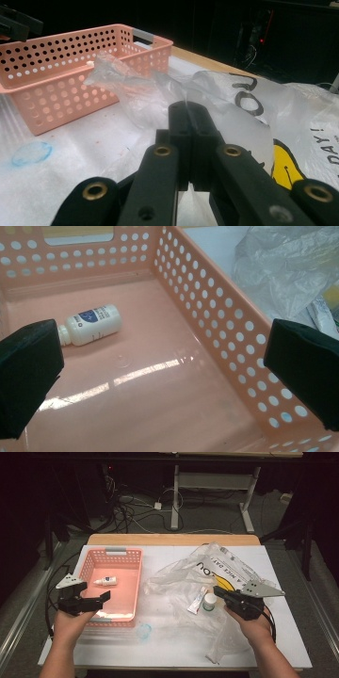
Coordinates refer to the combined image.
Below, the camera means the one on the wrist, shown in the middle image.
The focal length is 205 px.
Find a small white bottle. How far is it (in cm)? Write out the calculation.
Position in the image: (92, 325)
Edge pixels: (84, 312), (94, 340)
Size in the image = sqrt((94 - 84)**2 + (340 - 312)**2) = 30 px
Physical size ~ 2.9 cm
Depth = focal length * physical size / size in the image = 205 * 2.9 / 30 = 19.8 cm
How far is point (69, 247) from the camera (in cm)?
23.7
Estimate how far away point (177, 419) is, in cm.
18.8
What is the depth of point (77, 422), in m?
0.17
